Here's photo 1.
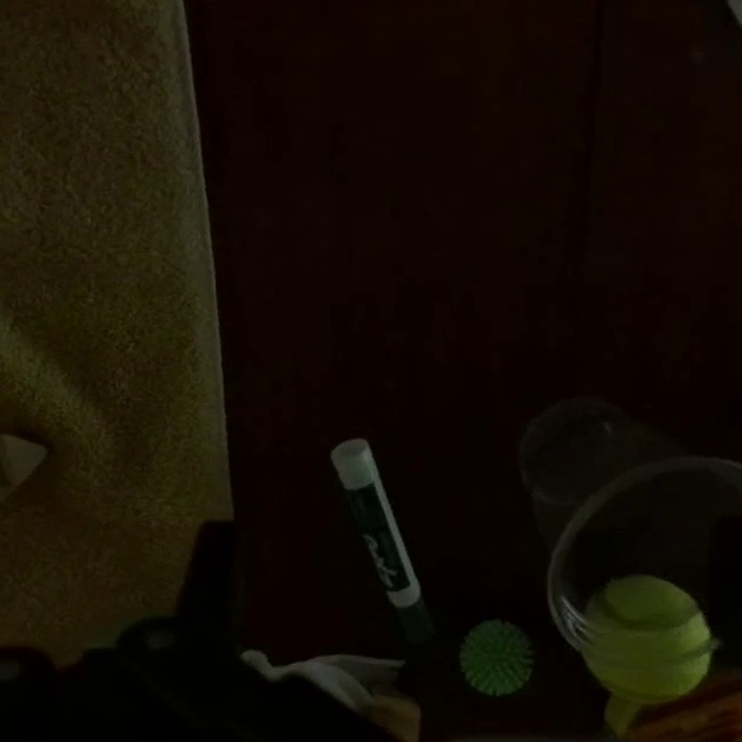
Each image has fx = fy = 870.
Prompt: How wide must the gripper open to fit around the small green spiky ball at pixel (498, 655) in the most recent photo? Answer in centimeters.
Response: 4 cm.

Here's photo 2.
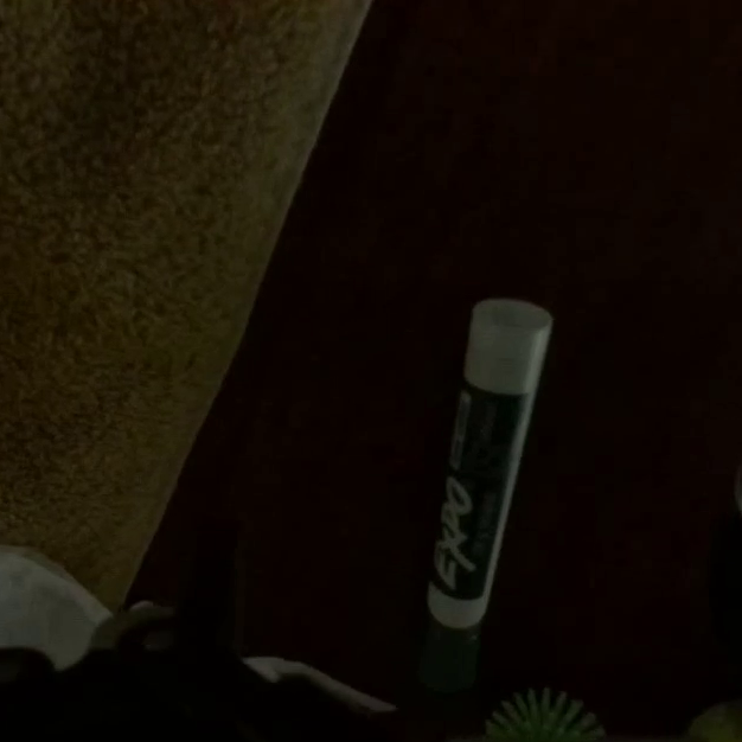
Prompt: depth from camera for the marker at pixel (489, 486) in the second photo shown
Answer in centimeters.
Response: 21 cm.

